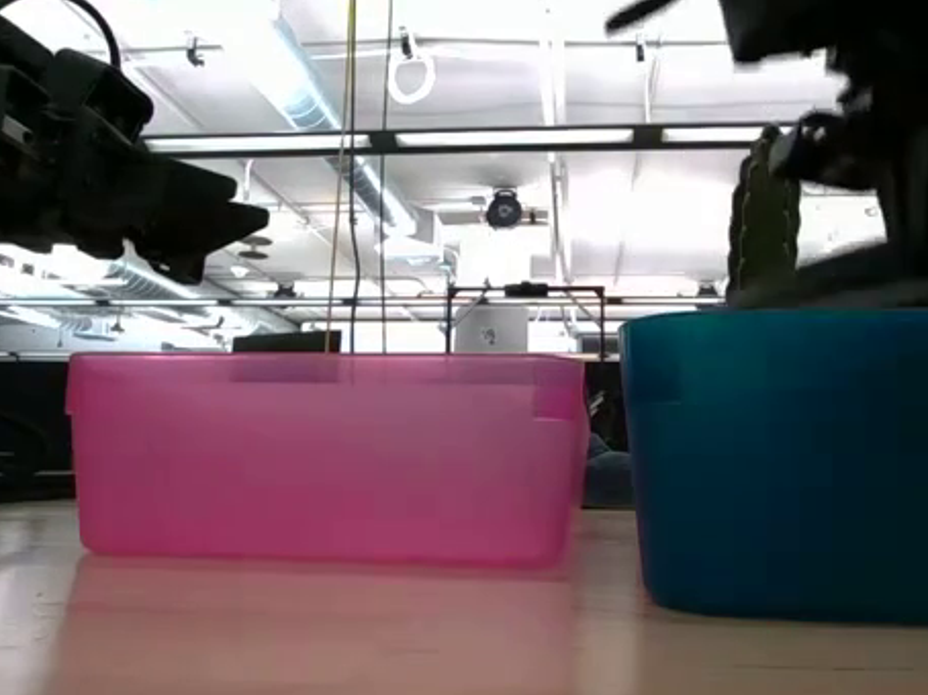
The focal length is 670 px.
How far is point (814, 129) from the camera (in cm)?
31.2
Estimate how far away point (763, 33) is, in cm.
24.7
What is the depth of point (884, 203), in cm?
25.1
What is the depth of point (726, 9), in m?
0.253
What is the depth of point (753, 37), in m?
0.248
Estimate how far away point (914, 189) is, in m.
0.234
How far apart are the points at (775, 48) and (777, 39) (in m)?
0.006
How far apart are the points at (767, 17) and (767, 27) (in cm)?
0.7
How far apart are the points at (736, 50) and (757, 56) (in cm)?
1.8
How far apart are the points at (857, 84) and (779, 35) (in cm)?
4.0
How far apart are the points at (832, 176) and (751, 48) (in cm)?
10.4
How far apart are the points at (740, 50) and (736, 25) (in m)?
0.009
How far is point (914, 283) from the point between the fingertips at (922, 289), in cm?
0.6
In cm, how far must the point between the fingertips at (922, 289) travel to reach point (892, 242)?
2.1
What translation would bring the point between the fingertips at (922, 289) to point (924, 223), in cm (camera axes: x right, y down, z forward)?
-0.4, -2.2, -0.8
